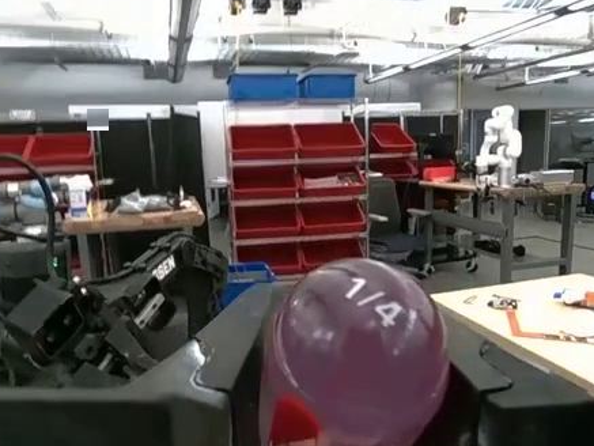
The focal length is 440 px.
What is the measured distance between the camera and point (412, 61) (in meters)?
5.311

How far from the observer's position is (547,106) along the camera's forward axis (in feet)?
19.568

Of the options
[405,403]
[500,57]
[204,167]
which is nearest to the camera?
[405,403]

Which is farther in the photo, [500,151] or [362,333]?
[500,151]

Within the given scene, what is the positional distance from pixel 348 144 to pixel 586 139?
427.6 cm

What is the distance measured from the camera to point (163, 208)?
8.391 feet

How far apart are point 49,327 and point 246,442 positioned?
1.147 ft

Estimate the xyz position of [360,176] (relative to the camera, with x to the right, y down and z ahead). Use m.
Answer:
(0.539, -0.398, 3.749)

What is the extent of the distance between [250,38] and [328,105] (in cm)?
172.2

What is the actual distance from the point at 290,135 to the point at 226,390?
3664 millimetres

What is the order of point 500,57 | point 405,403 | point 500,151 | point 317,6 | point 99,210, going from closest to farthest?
point 405,403
point 99,210
point 500,151
point 317,6
point 500,57

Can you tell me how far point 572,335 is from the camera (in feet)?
4.005

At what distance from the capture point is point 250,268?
9.784ft

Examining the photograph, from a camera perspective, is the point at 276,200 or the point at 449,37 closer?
the point at 276,200

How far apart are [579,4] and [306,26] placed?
106.86 inches

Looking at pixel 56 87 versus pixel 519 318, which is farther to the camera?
pixel 56 87

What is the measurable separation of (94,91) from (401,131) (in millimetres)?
3663

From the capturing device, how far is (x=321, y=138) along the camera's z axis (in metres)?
3.676

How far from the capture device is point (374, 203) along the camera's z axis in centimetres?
393.0

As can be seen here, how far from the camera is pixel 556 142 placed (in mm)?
6043

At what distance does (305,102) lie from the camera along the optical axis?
3.621 metres

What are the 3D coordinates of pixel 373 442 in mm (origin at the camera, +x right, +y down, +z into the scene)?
(12, 34, 68)

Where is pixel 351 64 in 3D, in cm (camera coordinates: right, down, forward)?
(66.2, -194.4, 540.1)
